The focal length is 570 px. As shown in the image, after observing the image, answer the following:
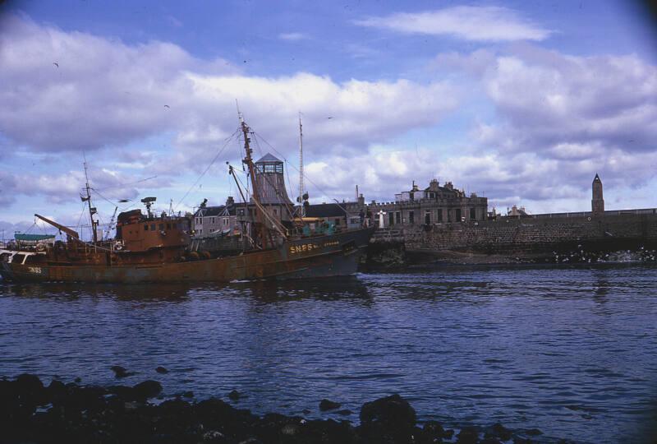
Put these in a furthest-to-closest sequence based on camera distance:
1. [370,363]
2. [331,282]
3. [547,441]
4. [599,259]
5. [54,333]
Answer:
[599,259]
[331,282]
[54,333]
[370,363]
[547,441]

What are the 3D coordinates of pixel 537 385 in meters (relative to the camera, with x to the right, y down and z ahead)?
(5.63, 4.39, 15.33)

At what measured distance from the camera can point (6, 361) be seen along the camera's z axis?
1973cm

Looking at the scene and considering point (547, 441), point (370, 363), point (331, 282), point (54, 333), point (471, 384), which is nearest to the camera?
point (547, 441)

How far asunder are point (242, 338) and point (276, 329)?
2310 millimetres

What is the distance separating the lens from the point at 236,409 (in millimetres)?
13250

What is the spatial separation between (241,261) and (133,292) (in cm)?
980

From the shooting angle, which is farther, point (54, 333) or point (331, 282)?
point (331, 282)

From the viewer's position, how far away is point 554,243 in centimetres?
7138

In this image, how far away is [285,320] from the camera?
28.2m

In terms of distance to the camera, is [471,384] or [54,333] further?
[54,333]

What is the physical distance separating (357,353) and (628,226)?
189ft

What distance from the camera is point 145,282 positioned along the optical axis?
54.3m

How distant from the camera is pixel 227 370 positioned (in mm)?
17953

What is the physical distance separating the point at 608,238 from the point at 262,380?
6201cm

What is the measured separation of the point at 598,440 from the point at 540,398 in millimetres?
2625

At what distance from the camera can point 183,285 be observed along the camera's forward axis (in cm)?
5169

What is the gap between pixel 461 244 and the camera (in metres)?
78.8

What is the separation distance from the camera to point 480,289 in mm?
40531

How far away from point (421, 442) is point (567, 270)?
50.8 metres

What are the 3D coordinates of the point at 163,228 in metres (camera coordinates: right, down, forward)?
(-15.53, 0.58, 53.69)

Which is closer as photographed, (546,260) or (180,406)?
(180,406)

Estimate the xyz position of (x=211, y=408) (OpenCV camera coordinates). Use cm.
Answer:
(-269, 428, 1309)
